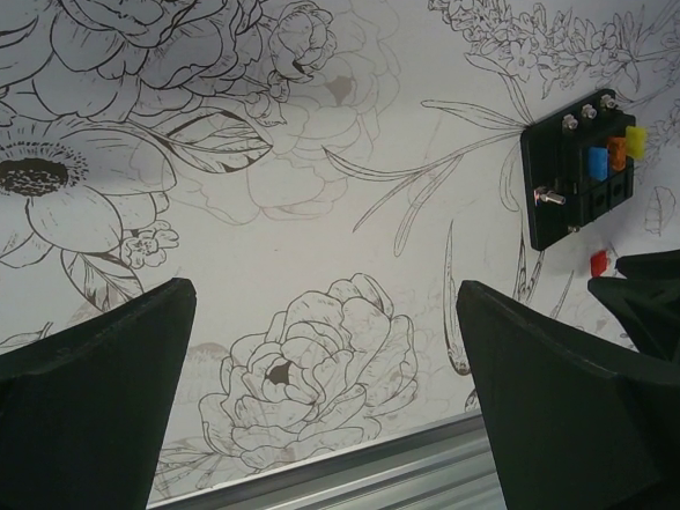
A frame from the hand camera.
For this image, determine the depth of the small red fuse at (x=598, y=261). Reply in plain English. About 33.7 centimetres from the camera.
In this wrist-cam shot, is the orange fuse at (x=615, y=145) right of the fingers? True or false? true
How much left-right adjustment before the fingers are lined up with the small red fuse at (x=598, y=261)? Reply in plain English. Approximately 20.8 centimetres to the right.
How far ahead of the fingertips, along the approach axis, is the orange fuse at (x=615, y=145)? Reply in plain English. About 12.1 centimetres.
